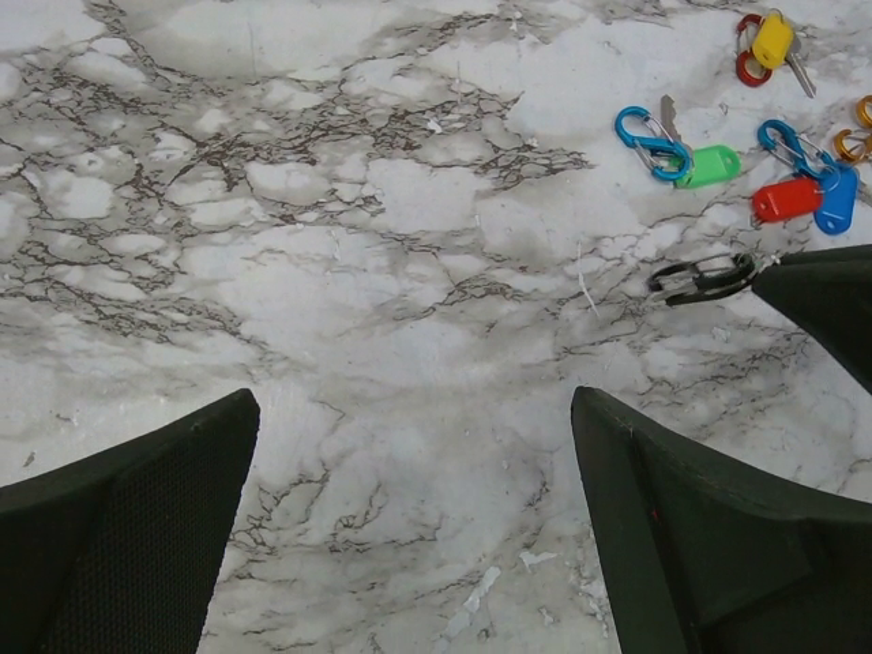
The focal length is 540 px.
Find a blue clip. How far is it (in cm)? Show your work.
Position in the image: (661, 143)
Edge pixels: (620, 112), (683, 176)
Span in the image = sqrt((683 - 620)^2 + (176 - 112)^2) = 90 px
Real span ≈ 5.2 cm
Depth = focal length * real span / span in the image = 540 * 5.2 / 90 = 31.2 cm
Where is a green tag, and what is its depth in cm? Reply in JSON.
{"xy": [715, 162], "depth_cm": 31.3}
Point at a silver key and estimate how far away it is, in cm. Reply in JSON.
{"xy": [795, 61], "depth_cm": 34.2}
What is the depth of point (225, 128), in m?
0.263
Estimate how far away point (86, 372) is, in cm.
22.7
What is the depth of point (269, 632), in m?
0.219
